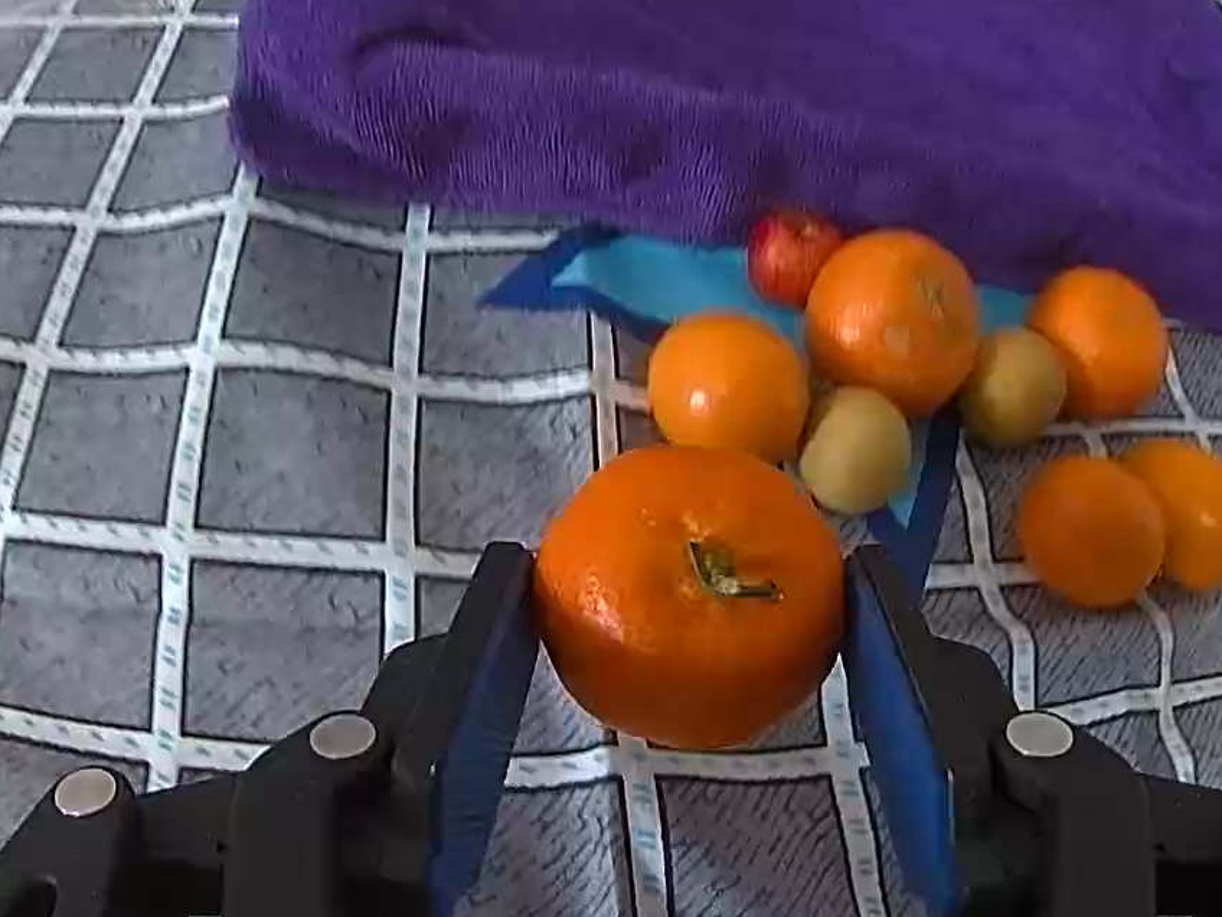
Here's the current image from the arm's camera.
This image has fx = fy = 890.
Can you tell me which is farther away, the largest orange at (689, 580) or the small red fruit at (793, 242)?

the small red fruit

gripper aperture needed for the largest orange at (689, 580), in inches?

1.5in

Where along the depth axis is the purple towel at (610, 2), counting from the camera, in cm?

26.3cm

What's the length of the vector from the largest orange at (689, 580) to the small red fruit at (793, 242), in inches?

4.6in

